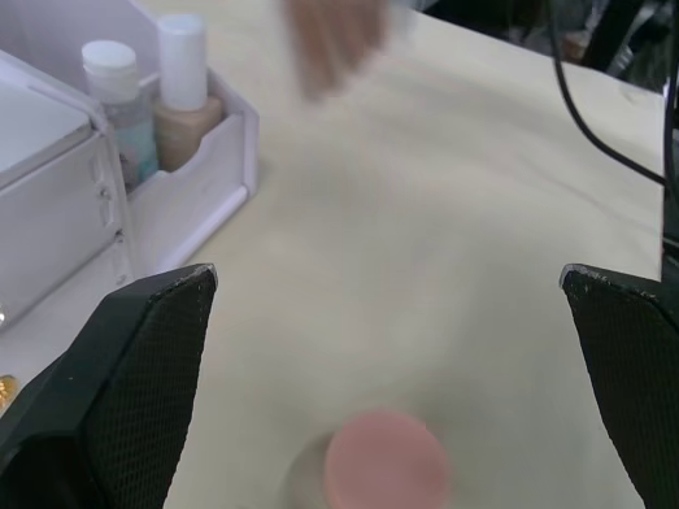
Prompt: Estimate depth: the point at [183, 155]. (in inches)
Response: 11.3 inches

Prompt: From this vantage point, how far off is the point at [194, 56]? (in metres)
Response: 0.265 metres

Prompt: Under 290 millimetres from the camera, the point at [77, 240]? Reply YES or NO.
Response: YES

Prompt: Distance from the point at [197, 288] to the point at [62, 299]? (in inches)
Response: 5.6 inches

